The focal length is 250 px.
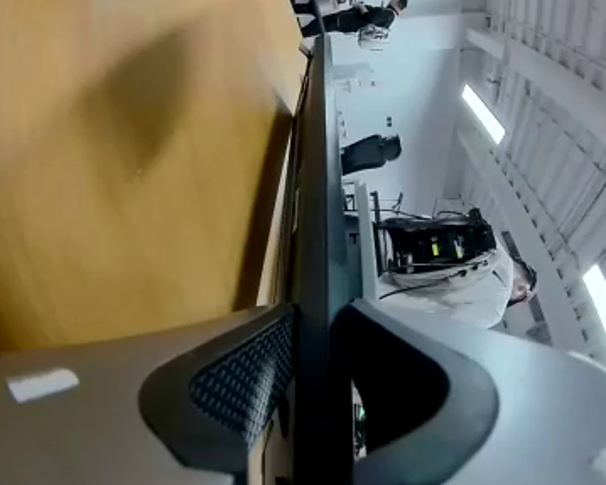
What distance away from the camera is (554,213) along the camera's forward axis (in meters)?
2.137

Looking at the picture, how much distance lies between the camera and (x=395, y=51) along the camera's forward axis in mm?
2995

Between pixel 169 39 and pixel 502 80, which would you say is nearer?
pixel 169 39

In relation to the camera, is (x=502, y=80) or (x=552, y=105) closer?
(x=552, y=105)

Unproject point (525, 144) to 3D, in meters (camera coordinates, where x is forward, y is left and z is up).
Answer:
(2.365, -2.826, 1.094)

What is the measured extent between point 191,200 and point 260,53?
0.209 metres

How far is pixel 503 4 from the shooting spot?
1742 millimetres

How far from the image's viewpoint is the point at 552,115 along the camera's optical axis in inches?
67.85

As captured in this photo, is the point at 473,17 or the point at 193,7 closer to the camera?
the point at 193,7

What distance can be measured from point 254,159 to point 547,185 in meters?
3.475

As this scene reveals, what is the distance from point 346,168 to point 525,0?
2990mm

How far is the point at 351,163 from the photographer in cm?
211.4

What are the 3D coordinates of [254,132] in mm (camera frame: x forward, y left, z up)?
(226, 48, 102)

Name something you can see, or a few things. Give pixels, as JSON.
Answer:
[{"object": "keyboard", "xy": [314, 264]}]

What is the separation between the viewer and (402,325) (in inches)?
3.35

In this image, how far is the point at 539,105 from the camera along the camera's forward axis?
187.7cm

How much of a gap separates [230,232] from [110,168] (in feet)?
0.326

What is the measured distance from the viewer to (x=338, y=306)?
0.363 feet
